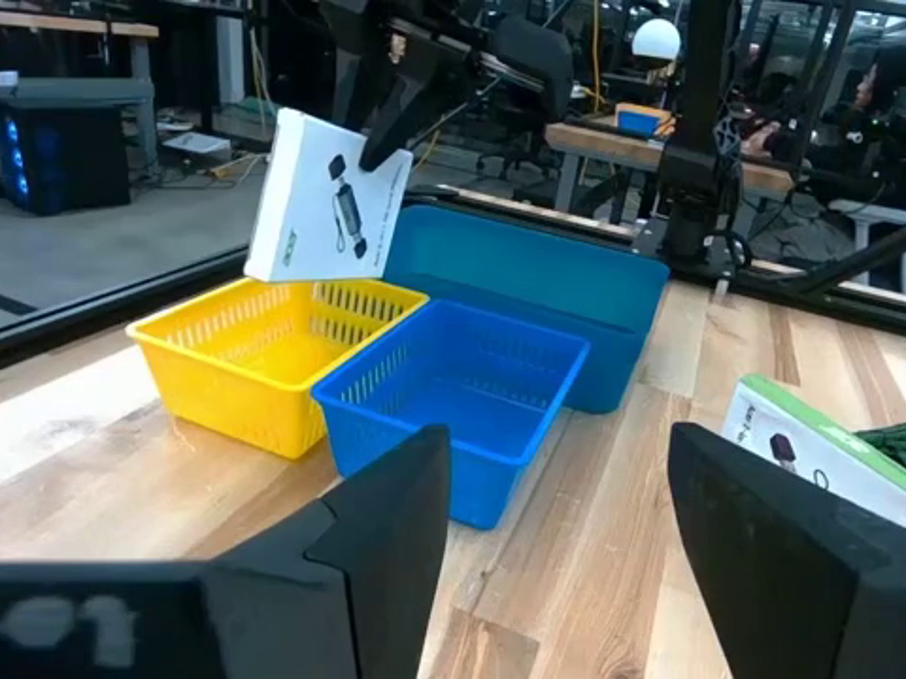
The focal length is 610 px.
1. Please report the left/right offset of the green-edged white box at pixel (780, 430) from the gripper. In cm, please. Format: JSON Positive means right.
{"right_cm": 12.2}
2. how far forward must the claw go to be level with the green-edged white box
In cm, please. Format: JSON
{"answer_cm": 17.0}
